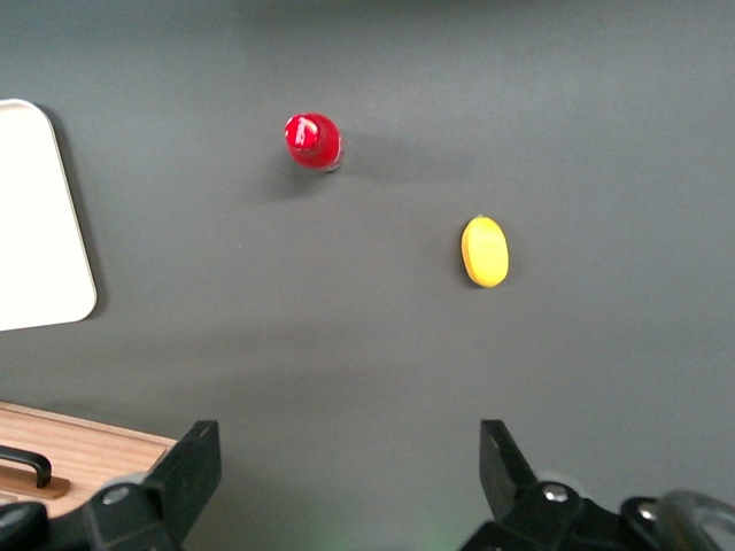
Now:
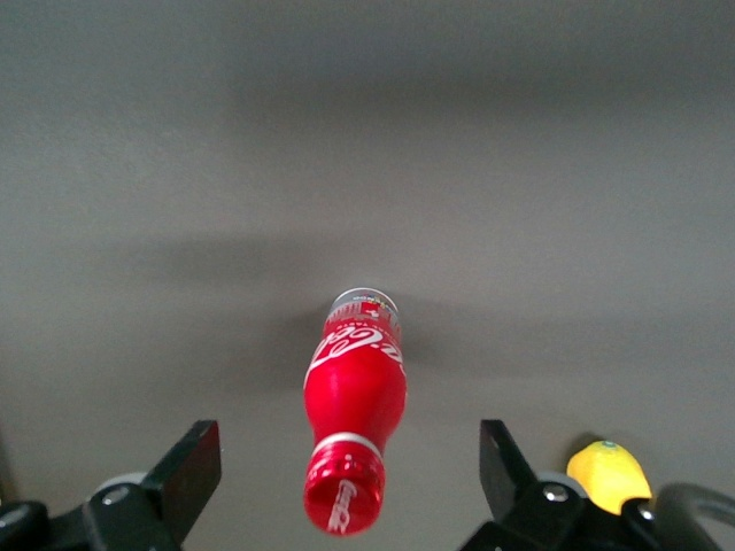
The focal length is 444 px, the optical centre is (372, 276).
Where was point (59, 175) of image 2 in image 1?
[138, 68]
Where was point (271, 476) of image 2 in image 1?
[267, 257]
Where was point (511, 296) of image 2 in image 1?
[403, 128]
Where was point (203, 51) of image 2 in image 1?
out of view
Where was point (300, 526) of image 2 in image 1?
[287, 293]
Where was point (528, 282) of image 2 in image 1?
[412, 119]
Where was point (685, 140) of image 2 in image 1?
[491, 29]
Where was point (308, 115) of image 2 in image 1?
[277, 26]
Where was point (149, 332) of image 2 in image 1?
[190, 163]
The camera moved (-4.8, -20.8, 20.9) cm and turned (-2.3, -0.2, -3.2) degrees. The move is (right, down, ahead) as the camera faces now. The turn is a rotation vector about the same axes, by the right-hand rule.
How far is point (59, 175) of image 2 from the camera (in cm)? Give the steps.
Match in image 1: (138, 68)
Lens distortion: small
Without the rotation = (138, 68) rotated by (2.3, 0.2, 3.2) degrees = (148, 33)
Parallax in y = 33 - 175 = -142 px
Pixels from centre = 33 - 276 = -243 px
Depth = (focal length * move down - pixels from centre * move ahead) / parallax = (444 * (-20.8) - (-243) * 20.9) / (-142) = (-9235.2 - (-5078.7)) / (-142) = -4156.5 / (-142) = 29.3 cm
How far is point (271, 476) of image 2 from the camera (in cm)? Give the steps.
Match in image 1: (267, 257)
Lens distortion: small
Without the rotation = (267, 257) rotated by (2.3, 0.2, 3.2) degrees = (270, 233)
Parallax in y = 233 - 476 = -243 px
Pixels from centre = 233 - 276 = -43 px
Depth = (focal length * move down - pixels from centre * move ahead) / parallax = (444 * (-20.8) - (-43) * 20.9) / (-243) = (-9235.2 - (-898.7)) / (-243) = -8336.5 / (-243) = 34.3 cm
